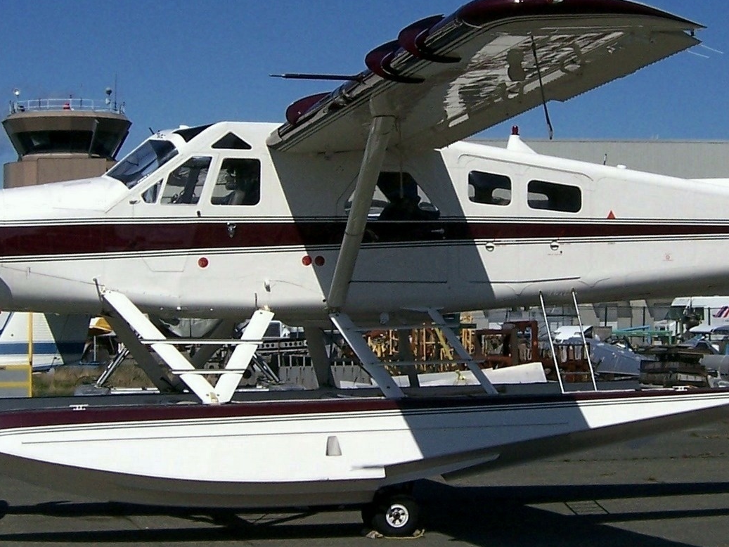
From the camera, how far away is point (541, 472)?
43.3 ft

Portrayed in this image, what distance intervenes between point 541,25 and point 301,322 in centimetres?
456

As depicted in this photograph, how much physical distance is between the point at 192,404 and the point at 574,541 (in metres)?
3.15

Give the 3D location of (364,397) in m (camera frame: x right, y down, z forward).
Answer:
(0.00, 1.01, 9.63)

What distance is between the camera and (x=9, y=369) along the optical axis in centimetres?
2319

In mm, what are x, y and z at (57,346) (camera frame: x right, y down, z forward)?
(-7764, 1825, 30460)

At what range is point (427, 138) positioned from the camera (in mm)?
10098

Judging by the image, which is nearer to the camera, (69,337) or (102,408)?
(102,408)

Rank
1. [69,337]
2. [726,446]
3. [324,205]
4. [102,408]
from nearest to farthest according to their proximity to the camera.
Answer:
[102,408]
[324,205]
[726,446]
[69,337]

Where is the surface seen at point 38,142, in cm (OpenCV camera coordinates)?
(-1358, -550, 4974)

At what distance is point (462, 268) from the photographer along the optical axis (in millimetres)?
10584

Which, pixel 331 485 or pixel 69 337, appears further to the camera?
pixel 69 337

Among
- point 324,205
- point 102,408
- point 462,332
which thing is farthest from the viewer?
point 462,332

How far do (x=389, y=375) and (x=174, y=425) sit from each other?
208 cm

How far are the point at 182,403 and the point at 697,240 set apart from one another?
16.5ft

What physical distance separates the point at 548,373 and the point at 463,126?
11133 mm

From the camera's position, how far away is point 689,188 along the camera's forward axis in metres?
10.9

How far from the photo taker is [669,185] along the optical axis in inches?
430

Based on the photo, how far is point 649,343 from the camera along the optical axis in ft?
156

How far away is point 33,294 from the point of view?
9935 millimetres

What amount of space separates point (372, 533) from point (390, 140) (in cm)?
315

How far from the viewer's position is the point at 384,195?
1047 cm
